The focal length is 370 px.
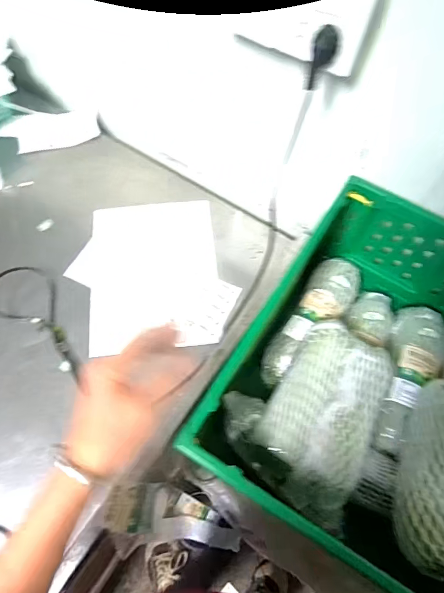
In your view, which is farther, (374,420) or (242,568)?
(242,568)

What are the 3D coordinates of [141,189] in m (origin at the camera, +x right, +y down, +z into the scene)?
(-0.159, -0.211, 0.730)

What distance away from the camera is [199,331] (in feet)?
1.947

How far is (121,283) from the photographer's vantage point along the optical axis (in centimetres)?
63.6

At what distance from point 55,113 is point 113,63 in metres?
0.166

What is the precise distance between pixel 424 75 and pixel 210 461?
1.524ft

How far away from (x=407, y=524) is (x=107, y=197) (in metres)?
0.680

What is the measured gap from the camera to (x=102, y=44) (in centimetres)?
79.5

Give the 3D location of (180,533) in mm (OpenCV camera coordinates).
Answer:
(-117, 675, 1054)

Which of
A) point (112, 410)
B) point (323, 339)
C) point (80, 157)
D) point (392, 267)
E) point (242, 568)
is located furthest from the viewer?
point (242, 568)

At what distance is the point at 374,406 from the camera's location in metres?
0.440

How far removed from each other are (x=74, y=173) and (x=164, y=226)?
22.3cm

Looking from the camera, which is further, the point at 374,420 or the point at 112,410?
the point at 374,420

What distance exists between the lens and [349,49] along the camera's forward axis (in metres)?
0.373

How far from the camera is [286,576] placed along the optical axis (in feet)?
3.463

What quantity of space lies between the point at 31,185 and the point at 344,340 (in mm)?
647

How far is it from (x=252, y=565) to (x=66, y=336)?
930mm

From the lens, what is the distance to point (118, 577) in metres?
1.073

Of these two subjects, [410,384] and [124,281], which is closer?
[410,384]

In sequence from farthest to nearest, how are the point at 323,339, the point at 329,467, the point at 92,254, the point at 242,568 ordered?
the point at 242,568, the point at 92,254, the point at 323,339, the point at 329,467

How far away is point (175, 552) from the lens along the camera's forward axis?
3.458ft

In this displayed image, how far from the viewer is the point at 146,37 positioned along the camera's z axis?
777mm

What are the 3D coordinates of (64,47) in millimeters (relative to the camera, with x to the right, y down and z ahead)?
(-337, -530, 787)
